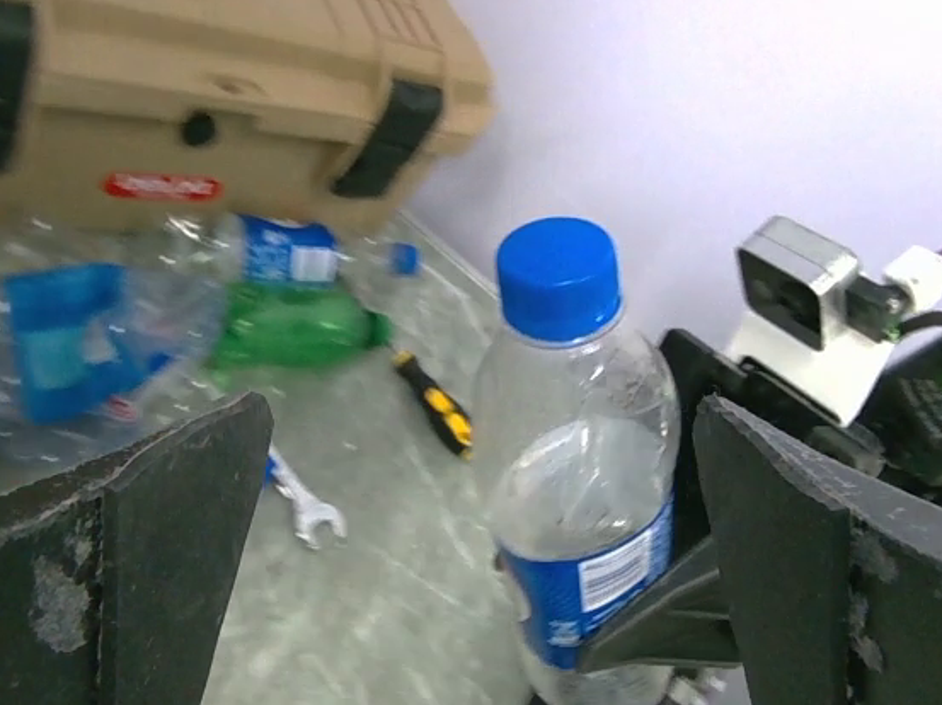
Someone ordered these by distance from the lens, farthest first: the green bottle seen at (292, 326), then the blue cap seen at (557, 281). Is that wrong or correct? -> Correct
After a left-right flip of the image, is the green bottle seen at (292, 326) to the left or right of the blue cap seen at (557, 281)? -> Right
To get the green bottle seen at (292, 326) closer to the gripper, should someone slide it left or right in the camera image? -> Right
